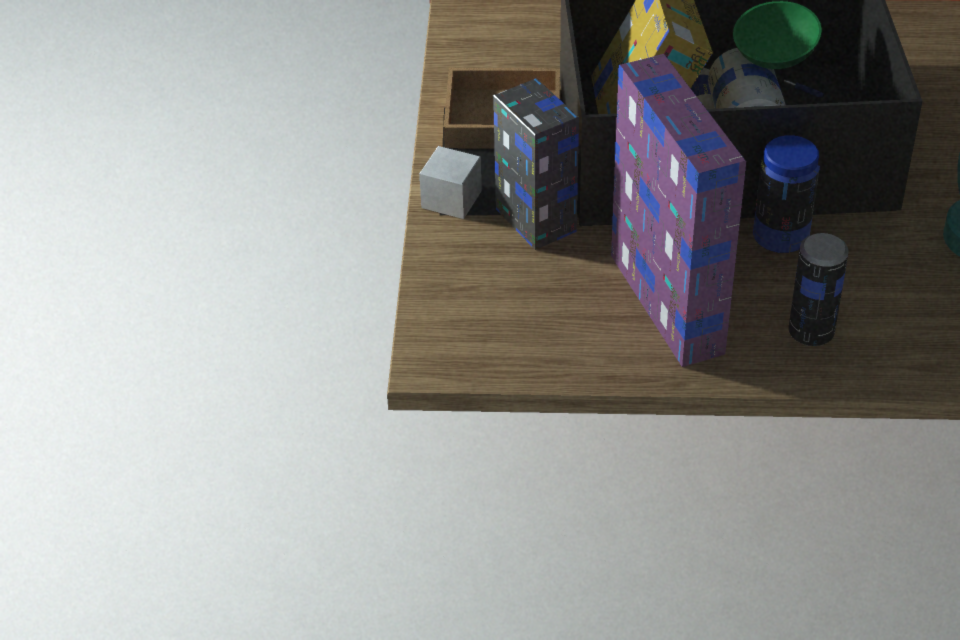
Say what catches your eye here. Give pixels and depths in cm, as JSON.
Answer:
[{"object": "bowl", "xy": [777, 34], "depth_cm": 222.2}, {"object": "can", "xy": [818, 289], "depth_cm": 194.3}]

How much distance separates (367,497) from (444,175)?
793 mm

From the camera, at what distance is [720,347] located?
1993 millimetres

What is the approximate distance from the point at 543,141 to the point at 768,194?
27.6cm

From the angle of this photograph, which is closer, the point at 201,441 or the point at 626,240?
the point at 626,240

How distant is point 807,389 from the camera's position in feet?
6.443

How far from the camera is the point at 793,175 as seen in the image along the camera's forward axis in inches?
80.03

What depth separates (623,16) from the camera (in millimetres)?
2306

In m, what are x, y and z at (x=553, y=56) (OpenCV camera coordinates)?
(0.101, -0.363, 2.416)

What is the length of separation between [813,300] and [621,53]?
0.448m

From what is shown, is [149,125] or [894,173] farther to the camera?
[149,125]

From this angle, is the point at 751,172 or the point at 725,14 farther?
the point at 725,14

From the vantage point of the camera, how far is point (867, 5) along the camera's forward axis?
2272 millimetres

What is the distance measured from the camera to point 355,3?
12.306 feet

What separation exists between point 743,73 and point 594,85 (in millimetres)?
202

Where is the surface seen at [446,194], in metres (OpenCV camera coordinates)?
(-0.041, -0.155, 2.162)

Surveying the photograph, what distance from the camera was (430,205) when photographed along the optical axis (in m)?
2.186

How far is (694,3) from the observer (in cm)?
222.2
